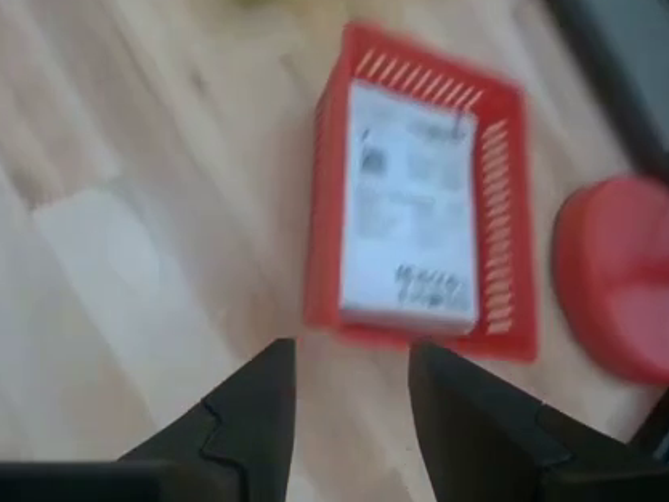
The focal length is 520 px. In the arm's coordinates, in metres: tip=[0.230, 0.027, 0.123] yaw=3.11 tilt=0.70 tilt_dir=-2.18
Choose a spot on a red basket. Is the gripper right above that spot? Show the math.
Red basket: at (384, 61)
Going straight down, the gripper lands at: (197, 367)
Offset right in the picture ≈ 0.079 m
Offset up in the picture ≈ 0.152 m
Picture right, in the arm's axes = (cos(yaw), sin(yaw)) = (cos(3.11), sin(3.11)) = (-1.000, 0.032)
Picture up, in the arm's axes = (-sin(yaw), cos(yaw)) = (-0.032, -1.000)
Move = offset right × picture right + offset up × picture up = 0.079 × (-1.000, 0.032) + 0.152 × (-0.032, -1.000) = (-0.084, -0.149) m
New position = tip + move = (0.230, 0.027) + (-0.084, -0.149) = (0.146, -0.122) m
Length of the move = √((-0.084)² + (-0.149)²) = 0.171 m
Lined up (within 0.02 m)? 0.171 ≥ 0.02, so no
